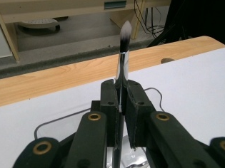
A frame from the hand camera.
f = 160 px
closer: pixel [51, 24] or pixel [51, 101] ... pixel [51, 101]
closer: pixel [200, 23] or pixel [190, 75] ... pixel [190, 75]
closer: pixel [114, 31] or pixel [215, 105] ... pixel [215, 105]
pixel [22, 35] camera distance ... 1.55m
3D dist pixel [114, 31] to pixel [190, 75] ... 1.54m
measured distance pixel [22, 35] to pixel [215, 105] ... 1.77m
